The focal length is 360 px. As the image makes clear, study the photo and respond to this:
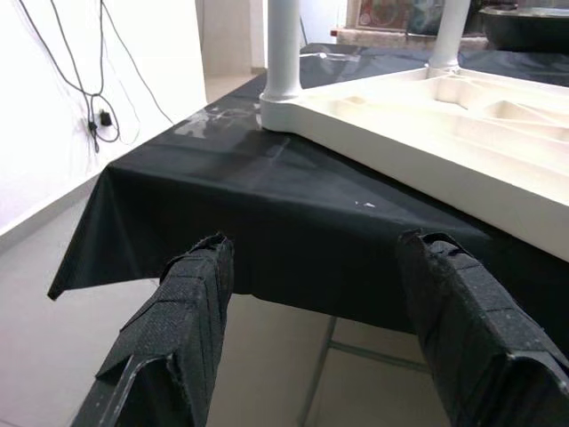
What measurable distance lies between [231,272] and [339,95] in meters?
0.379

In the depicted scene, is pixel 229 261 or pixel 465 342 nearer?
pixel 465 342

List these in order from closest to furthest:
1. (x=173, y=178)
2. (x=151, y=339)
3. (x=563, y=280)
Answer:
(x=151, y=339), (x=563, y=280), (x=173, y=178)

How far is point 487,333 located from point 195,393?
0.054 meters

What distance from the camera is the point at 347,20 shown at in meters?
1.343

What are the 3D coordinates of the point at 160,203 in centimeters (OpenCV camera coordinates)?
(-10.3, -0.6, 30.1)

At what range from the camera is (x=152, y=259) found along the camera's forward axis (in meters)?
0.325

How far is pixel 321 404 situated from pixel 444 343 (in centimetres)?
87.8

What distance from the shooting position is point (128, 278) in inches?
12.77

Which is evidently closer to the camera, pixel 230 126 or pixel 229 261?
pixel 229 261

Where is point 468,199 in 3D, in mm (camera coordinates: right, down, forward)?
(130, -7, 252)

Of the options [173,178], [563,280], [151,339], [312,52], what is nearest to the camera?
[151,339]

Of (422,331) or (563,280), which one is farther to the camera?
(563,280)

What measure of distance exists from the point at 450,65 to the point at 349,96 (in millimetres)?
248

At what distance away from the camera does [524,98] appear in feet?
1.528

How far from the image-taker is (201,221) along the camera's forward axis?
292 mm

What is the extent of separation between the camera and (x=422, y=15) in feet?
3.951

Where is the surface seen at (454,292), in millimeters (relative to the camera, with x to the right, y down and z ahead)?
(35, 17, 73)

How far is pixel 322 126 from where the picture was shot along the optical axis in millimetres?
355

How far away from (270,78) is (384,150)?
158 mm

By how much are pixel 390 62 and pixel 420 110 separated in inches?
16.95

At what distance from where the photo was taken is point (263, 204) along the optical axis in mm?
271

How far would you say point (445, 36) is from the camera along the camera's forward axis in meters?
0.542
